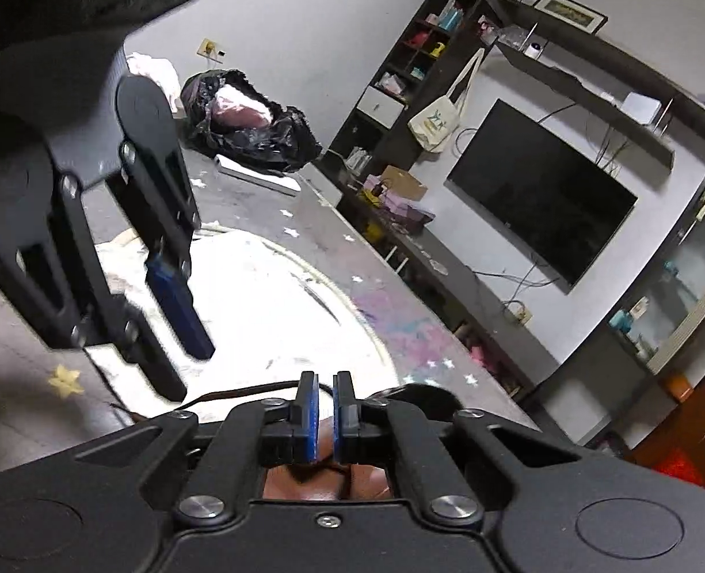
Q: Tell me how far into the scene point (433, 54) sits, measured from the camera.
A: Somewhere near 2.31 m.
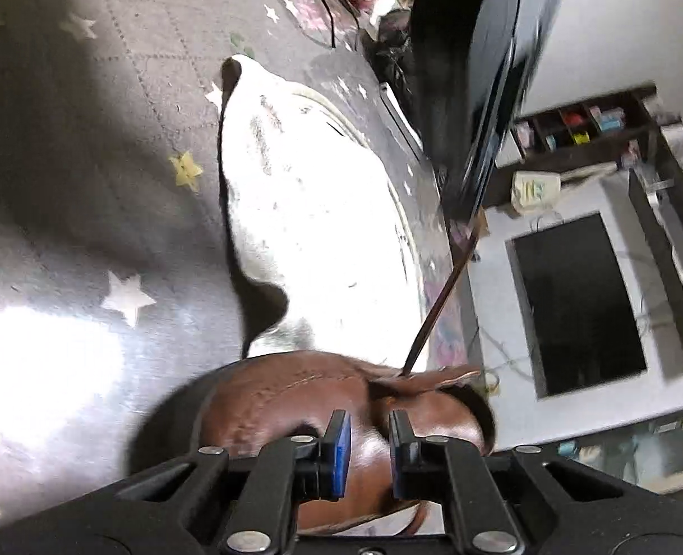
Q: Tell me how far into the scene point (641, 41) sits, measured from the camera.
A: Somewhere near 1.69 m.
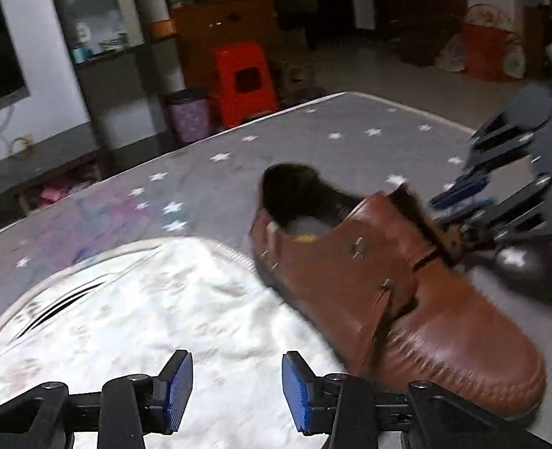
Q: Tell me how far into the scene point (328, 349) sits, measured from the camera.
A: Somewhere near 0.25 m.
